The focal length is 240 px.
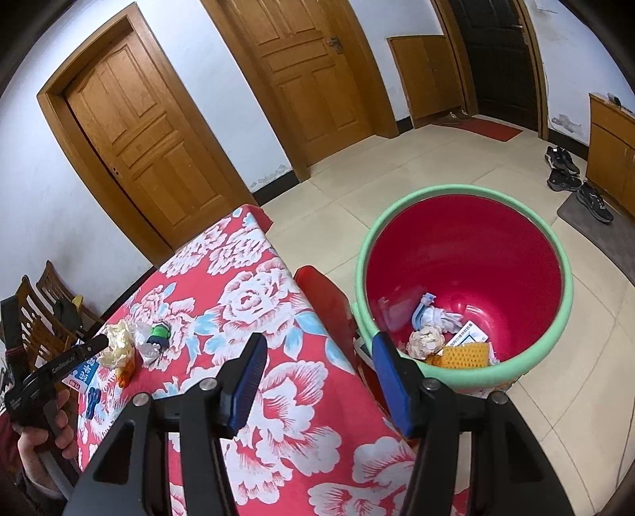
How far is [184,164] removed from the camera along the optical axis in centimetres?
151.4

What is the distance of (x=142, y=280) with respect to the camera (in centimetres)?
168.1

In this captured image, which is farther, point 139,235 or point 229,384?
point 139,235

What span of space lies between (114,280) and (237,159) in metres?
1.47

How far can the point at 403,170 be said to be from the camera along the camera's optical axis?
1374 mm

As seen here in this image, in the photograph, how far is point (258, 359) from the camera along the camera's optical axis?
0.332 ft

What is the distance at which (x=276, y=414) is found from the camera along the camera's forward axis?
16.4 cm

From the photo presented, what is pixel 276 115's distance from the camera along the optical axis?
54.56 inches

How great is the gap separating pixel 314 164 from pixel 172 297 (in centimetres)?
187.5

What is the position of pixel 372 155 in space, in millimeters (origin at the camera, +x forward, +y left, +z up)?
(1656, -413, 914)

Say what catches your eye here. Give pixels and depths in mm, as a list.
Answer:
- red stool [330, 302]: 392 mm
- ball [115, 343]: 239 mm

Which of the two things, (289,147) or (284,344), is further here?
(289,147)

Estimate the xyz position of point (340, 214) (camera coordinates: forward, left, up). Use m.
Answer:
(1.300, -0.122, 0.338)

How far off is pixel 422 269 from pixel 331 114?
188.8cm

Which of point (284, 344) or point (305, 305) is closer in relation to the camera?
point (284, 344)

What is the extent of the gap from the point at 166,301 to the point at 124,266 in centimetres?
181.1

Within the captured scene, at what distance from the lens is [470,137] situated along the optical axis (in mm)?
1393

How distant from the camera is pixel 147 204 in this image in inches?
62.57
